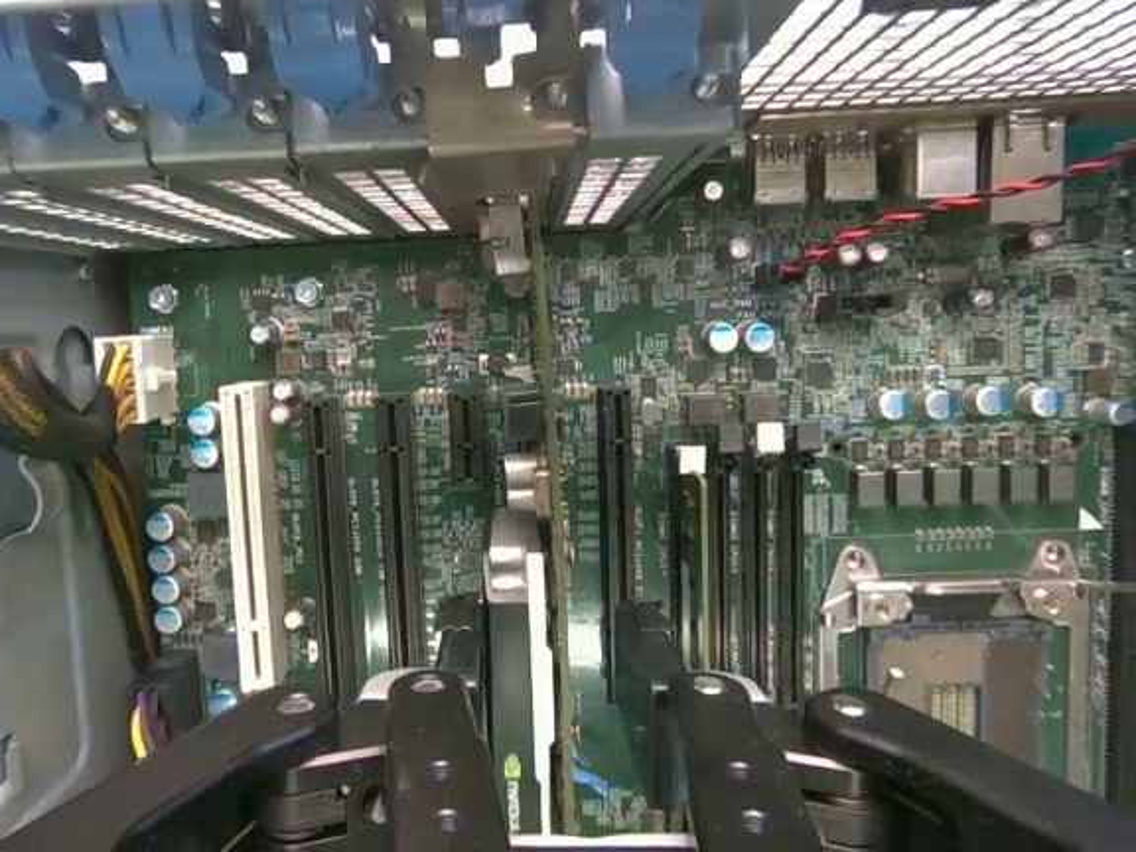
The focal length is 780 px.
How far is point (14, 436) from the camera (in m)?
0.156
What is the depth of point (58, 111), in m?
0.103
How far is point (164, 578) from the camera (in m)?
0.218
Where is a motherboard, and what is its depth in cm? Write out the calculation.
Pixel: (841, 462)
Edge pixels: (150, 534), (1112, 460)
Apparent size = sqrt((1112 - 150)^2 + (534 - 460)^2) = 965 px
Physical size ≈ 27.0 cm
Depth = focal length * physical size / apparent size = 780 * 27.0 / 965 = 21.8 cm
